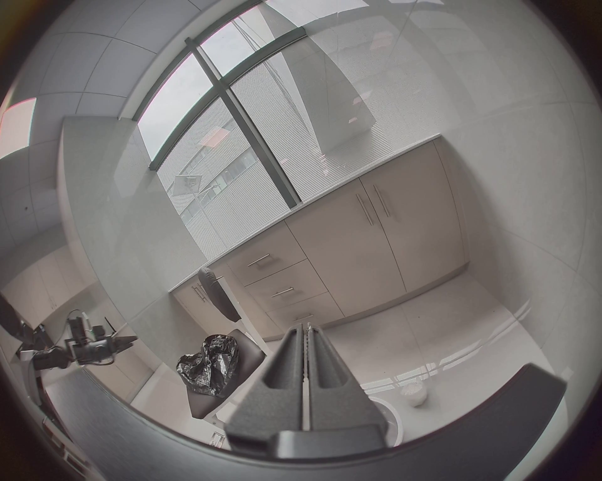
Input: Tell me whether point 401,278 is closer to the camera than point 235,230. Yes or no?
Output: Yes
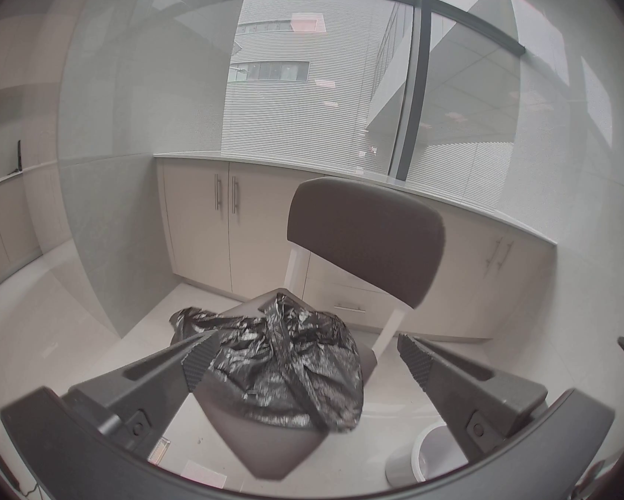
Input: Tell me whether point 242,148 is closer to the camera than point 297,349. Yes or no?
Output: No
